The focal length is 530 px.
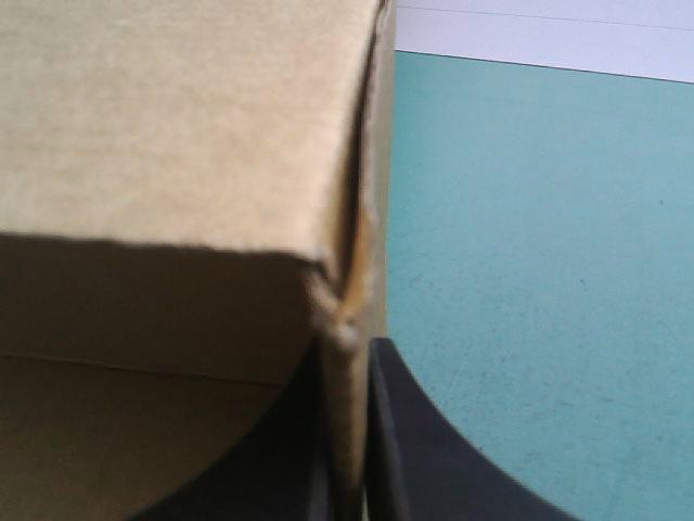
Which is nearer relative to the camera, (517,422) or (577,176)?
(517,422)

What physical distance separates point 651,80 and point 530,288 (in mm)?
239

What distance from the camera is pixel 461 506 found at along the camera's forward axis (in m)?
0.062

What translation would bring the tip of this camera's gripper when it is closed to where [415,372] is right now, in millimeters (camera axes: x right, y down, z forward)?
(35, 39, 154)

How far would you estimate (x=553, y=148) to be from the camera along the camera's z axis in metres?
0.382

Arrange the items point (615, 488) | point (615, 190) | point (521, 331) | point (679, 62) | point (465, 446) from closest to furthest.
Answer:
1. point (465, 446)
2. point (615, 488)
3. point (521, 331)
4. point (615, 190)
5. point (679, 62)

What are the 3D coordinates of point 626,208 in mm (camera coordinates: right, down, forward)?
(178, -17, 343)

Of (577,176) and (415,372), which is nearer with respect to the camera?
(415,372)

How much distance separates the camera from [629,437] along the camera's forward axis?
251 mm

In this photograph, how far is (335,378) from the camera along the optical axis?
0.297 ft

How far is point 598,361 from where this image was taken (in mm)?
276

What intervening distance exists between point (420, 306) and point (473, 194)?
0.096 metres

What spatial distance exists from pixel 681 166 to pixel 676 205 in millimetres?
40

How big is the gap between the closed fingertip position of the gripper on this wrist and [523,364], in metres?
0.182

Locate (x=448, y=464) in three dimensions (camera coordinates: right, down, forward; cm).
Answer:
(1.4, 3.1, 7.3)

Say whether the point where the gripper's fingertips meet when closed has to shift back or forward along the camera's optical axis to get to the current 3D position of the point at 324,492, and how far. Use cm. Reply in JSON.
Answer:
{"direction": "back", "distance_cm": 5.7}

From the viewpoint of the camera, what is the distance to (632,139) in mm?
385

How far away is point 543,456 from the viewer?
0.811ft

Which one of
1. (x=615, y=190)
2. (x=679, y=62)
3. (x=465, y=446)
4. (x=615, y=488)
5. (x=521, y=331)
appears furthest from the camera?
(x=679, y=62)

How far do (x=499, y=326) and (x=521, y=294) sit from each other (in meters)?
0.025

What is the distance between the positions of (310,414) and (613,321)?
0.255m

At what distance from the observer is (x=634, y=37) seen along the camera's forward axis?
0.474 m

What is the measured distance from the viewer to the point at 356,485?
0.100 m

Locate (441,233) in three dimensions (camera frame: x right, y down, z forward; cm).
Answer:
(6.0, -0.1, 33.5)

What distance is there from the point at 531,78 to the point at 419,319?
9.79 inches

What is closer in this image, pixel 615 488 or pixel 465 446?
pixel 465 446

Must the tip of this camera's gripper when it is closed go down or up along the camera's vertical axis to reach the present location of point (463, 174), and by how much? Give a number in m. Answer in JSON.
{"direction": "up", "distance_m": 0.074}
